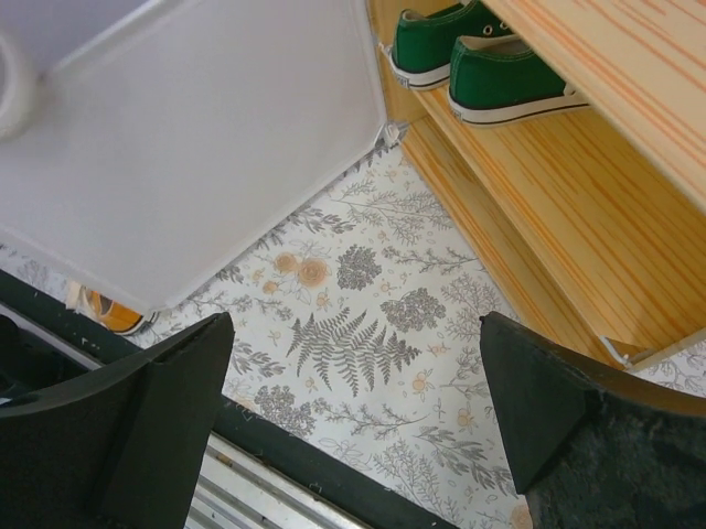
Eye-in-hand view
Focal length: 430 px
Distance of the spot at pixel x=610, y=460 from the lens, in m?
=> 0.072 m.
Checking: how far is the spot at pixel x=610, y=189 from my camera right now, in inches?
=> 14.1 in.
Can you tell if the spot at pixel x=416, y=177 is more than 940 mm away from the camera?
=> No.
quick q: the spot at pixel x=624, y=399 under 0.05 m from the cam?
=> No.
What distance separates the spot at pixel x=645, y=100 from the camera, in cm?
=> 19.4 cm.
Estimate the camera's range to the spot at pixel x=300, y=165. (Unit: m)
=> 0.540 m.
